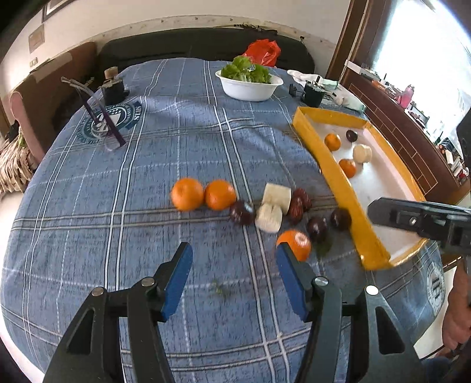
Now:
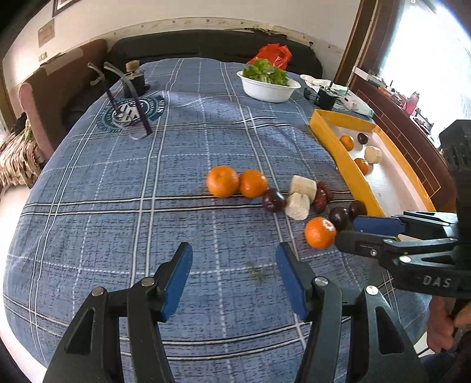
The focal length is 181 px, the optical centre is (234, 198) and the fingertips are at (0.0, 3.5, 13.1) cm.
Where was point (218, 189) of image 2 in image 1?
[181, 203]
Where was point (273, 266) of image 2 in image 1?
[239, 283]
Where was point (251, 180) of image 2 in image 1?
[218, 191]
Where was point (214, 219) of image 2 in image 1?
[179, 234]
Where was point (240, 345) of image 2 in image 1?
[204, 360]
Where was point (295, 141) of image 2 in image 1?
[274, 143]
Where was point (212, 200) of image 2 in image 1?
[178, 213]
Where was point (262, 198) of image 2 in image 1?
[229, 211]
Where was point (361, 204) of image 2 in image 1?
[345, 211]
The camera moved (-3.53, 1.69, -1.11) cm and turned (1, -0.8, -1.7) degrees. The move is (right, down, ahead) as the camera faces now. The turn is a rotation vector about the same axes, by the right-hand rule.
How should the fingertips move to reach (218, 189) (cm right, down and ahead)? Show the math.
In image 1: (181, 203)
Lens distortion: small
With the camera's turn undone = (181, 203) rotated by (-1, 0.8, 1.7) degrees = (184, 205)
Parallax in x = 184 − 218 = -34 px
Pixels from centre = 184 − 234 = -50 px
Depth = (focal length × move right − pixels from centre × move ahead) / parallax = (181 × (-3.53) − (-50) × (-1.11)) / (-34) = (-638.93 − 55.5) / (-34) = -694.43 / (-34) = 20.4 cm
Right of the camera = (x − centre x) × depth / focal length = (218 − 234) × 20.4 / 181 = -1.8 cm
Down from the camera = (y − centre y) × depth / focal length = (189 − 198) × 20.4 / 181 = -1.0 cm
Offset = (right, down, depth) − fingertips = (-1.8, -1.0, 20.4) − (0.0, 3.5, 13.1) = (-1.8, -4.5, 7.3) cm
Is that point where the fingertips would close? no
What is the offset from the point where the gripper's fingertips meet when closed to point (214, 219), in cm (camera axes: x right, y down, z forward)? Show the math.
In image 1: (179, 234)
Lens distortion: small
With the camera's turn undone = (179, 234) rotated by (-1, 0.8, 1.7) degrees = (180, 236)
Parallax in x = 180 − 214 = -34 px
Pixels from centre = 180 − 234 = -54 px
Depth = (focal length × move right − pixels from centre × move ahead) / parallax = (181 × (-3.53) − (-54) × (-1.11)) / (-34) = (-638.93 − 59.94) / (-34) = -698.87 / (-34) = 20.6 cm
Right of the camera ≈ -2.4 cm
Down from the camera ≈ 2.5 cm
Offset = (right, down, depth) − fingertips = (-2.4, 2.5, 20.6) − (0.0, 3.5, 13.1) = (-2.4, -1.0, 7.5) cm
Is that point where the fingertips would close? no
